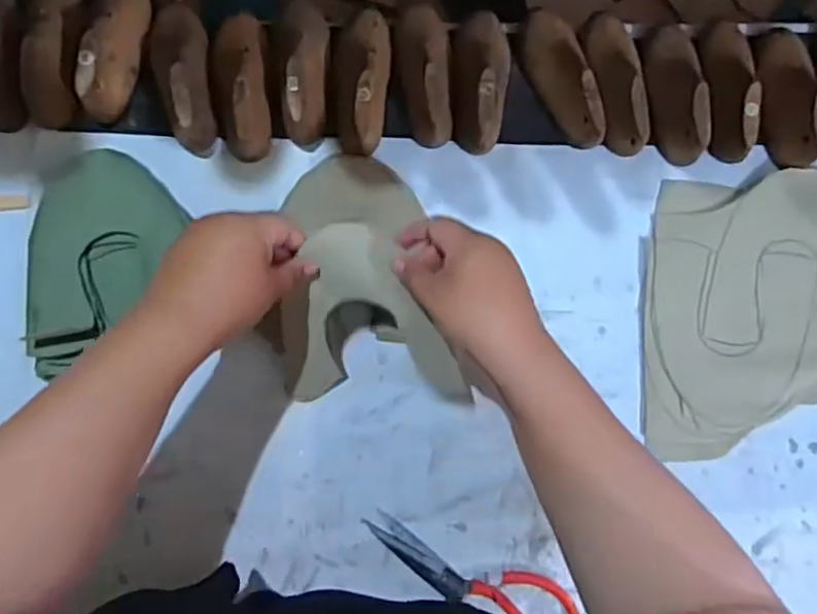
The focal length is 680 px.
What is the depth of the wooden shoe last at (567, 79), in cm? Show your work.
Endpoints: (530, 12), (593, 147)
Actual span ~ 13.8 cm
Span in pixels = sqrt((593 - 530)**2 + (147 - 12)**2) = 149 px
Distance from the camera = focal length * actual span / span in pixels = 680 * 13.8 / 149 = 63.0 cm
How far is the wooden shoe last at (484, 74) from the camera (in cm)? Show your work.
Endpoints: (481, 11), (481, 154)
Actual span ~ 13.2 cm
Span in pixels = 154 - 11 = 143 px
Distance from the camera = focal length * actual span / span in pixels = 680 * 13.2 / 143 = 62.8 cm
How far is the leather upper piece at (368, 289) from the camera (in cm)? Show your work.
Endpoints: (329, 156), (329, 390)
Actual span ~ 20.0 cm
Span in pixels = 390 - 156 = 234 px
Distance from the camera = focal length * actual span / span in pixels = 680 * 20.0 / 234 = 58.1 cm
